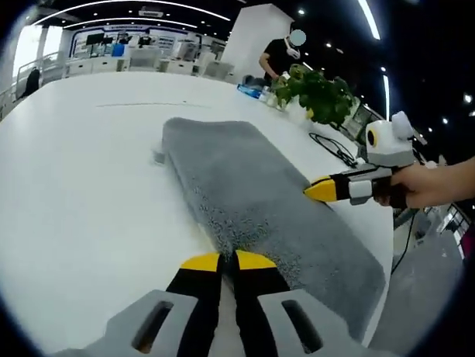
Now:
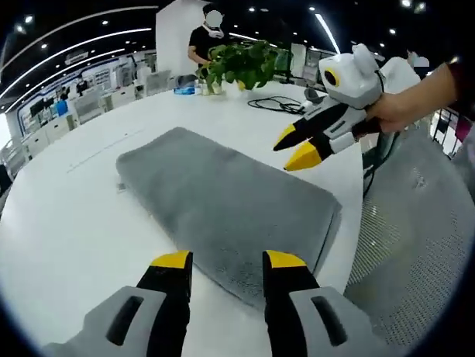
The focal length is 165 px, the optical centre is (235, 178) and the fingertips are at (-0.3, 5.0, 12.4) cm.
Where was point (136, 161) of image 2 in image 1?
[189, 134]
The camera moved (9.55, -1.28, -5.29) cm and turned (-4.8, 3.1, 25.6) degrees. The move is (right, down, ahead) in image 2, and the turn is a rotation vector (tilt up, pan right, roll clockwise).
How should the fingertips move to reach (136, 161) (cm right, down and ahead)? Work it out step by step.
In image 1: (189, 134)
Lens distortion: too large to triangulate
Estimated depth ≈ 28.2 cm
Right of the camera ≈ -19.4 cm
Down from the camera ≈ -3.2 cm
Offset = (right, down, depth) - fingertips = (-19.4, -3.2, 28.2) - (-0.3, 5.0, 12.4) = (-19.1, -8.2, 15.8) cm
If I closed now, would that point be between the fingertips? no
